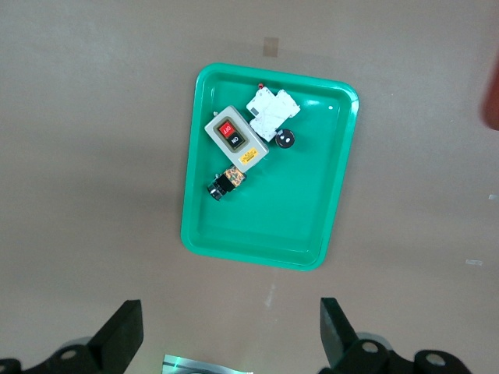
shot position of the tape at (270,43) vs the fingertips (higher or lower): Higher
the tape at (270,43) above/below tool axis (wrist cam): Up: 0.270 meters
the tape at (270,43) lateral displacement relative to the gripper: Right: 0.040 meters
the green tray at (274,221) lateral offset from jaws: Right: 0.052 meters
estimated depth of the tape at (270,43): 0.485 meters
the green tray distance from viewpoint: 0.558 meters
